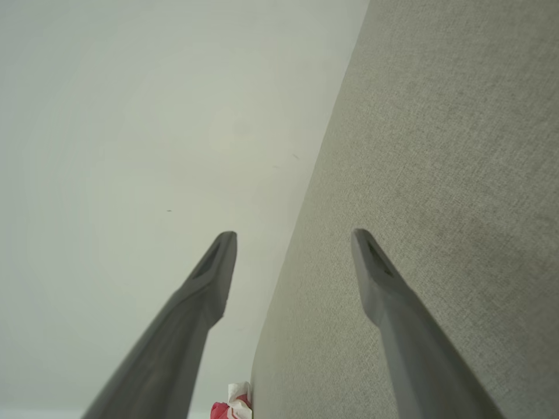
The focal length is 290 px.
the depth at point (219, 370)? A rough figure will do.
Answer: around 100cm
How far from the camera would you say point (350, 45) is? A rough figure will do.
Answer: around 52cm
Tell me how far into the scene point (303, 247) sits, measured from the camera. A rough figure will do.
Answer: around 39cm
distance from camera to point (139, 385)? A rough figure will do.
Answer: around 6cm
So how far is point (303, 247) from point (307, 81)? A rough figure will do.
Answer: around 34cm
If I'm looking through this camera, how far away is point (540, 351)? A rough figure will do.
Answer: around 10cm
Quick one: point (307, 81) nearer the lens than point (388, 294)? Write 1 for yes and 0 for no.
Answer: 0
